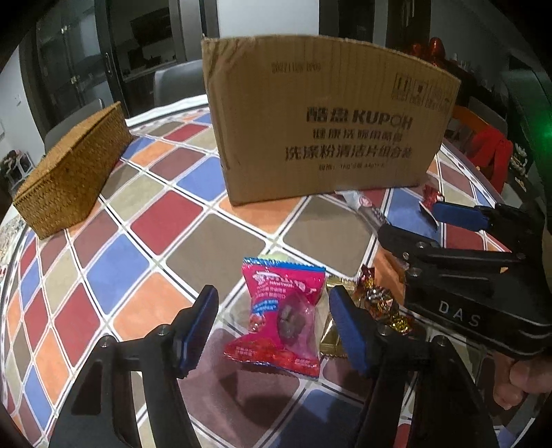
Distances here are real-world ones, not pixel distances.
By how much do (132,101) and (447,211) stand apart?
3.723 meters

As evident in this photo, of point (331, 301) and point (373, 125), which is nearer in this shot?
point (331, 301)

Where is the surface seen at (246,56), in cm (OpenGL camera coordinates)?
(-1.6, 10.8, -9.4)

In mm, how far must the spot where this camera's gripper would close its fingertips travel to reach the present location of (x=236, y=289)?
36

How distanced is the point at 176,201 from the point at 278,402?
211mm

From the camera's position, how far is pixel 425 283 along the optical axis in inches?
2.83

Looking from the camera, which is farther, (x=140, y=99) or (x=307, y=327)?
(x=140, y=99)

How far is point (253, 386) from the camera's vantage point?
0.361 ft

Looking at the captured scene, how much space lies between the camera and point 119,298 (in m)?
0.144

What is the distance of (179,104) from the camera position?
0.459 m

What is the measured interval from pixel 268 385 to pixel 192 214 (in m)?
0.167

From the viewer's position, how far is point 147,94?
2.273 metres

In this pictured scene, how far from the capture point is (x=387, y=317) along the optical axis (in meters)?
0.123

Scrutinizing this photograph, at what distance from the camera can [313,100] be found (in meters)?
0.125

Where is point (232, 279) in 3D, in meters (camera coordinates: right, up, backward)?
(-0.031, -0.034, -0.158)

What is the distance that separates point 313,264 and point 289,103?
0.399 ft

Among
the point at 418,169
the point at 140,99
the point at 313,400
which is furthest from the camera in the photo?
the point at 140,99

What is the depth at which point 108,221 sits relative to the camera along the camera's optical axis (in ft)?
0.662

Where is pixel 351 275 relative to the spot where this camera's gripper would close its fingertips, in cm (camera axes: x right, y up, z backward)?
(6.1, 0.2, -2.6)

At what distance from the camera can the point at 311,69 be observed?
106mm

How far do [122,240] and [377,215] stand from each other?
253 mm

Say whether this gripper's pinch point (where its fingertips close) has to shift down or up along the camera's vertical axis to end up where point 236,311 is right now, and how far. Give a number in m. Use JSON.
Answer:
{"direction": "down", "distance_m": 0.020}

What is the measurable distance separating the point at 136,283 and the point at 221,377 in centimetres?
10.7

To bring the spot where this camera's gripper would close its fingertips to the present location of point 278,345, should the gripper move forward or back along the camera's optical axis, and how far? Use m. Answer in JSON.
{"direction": "back", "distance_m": 0.025}

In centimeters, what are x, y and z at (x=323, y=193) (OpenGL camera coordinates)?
(5.0, 4.2, -20.7)

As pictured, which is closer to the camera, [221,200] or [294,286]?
[294,286]

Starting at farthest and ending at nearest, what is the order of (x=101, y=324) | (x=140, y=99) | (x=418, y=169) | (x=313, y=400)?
(x=140, y=99)
(x=418, y=169)
(x=101, y=324)
(x=313, y=400)
